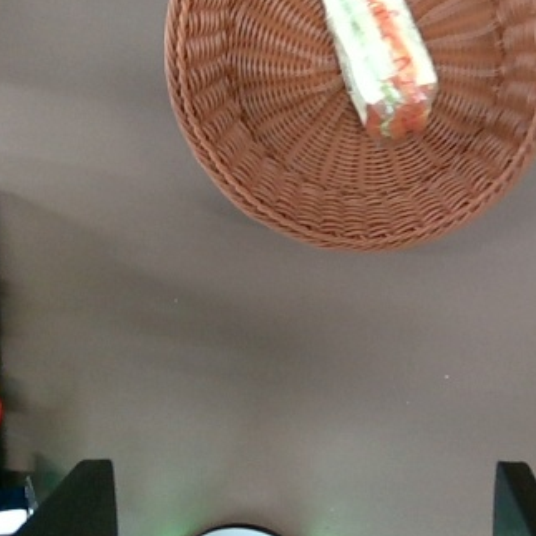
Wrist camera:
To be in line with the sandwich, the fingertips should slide 1.0 inches right.
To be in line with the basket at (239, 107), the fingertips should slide 3.3 inches left.
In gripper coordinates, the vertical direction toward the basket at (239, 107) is up.
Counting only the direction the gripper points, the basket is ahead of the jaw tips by 15.5 inches.
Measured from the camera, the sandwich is 16.6 inches away.
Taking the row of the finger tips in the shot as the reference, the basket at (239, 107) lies above it.
